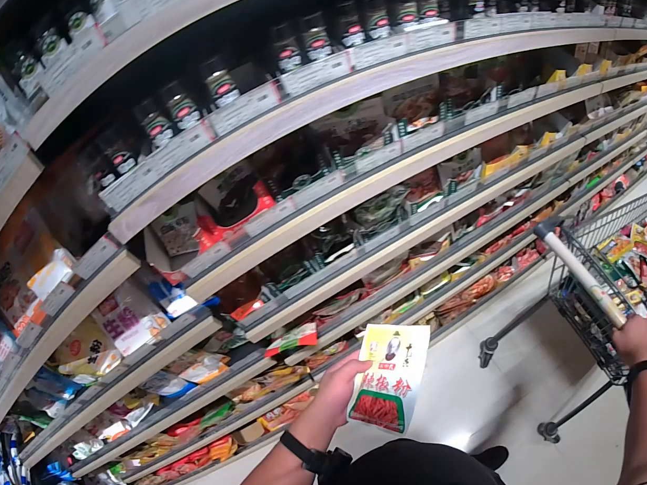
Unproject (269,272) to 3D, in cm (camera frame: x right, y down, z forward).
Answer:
(-12.4, 6.6, 73.1)

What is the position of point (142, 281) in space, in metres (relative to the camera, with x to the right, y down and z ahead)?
(-0.384, 0.068, 0.596)

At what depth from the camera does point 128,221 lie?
386 millimetres

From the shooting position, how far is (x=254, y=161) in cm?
60.3

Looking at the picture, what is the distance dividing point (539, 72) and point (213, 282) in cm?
89.8

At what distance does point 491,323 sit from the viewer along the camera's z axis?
140.5 cm

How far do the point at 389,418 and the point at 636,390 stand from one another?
385 millimetres

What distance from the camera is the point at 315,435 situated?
0.399 m

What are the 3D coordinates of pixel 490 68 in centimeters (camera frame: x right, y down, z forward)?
(35.5, -41.6, 58.5)

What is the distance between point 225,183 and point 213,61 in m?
0.249

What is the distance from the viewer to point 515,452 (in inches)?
39.90

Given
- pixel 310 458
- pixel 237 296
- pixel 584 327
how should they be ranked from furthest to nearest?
1. pixel 584 327
2. pixel 237 296
3. pixel 310 458

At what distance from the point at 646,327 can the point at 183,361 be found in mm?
1004

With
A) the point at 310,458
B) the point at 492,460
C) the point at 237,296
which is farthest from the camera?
the point at 492,460

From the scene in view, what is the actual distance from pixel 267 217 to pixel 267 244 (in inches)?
1.97

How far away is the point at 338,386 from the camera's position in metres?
0.415

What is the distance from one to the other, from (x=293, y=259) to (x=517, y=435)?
1276mm

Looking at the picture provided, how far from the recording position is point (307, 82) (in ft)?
1.347

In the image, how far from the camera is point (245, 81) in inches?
18.56

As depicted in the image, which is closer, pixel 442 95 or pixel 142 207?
pixel 142 207

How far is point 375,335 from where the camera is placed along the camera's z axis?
0.458 m

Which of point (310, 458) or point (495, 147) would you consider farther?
point (495, 147)
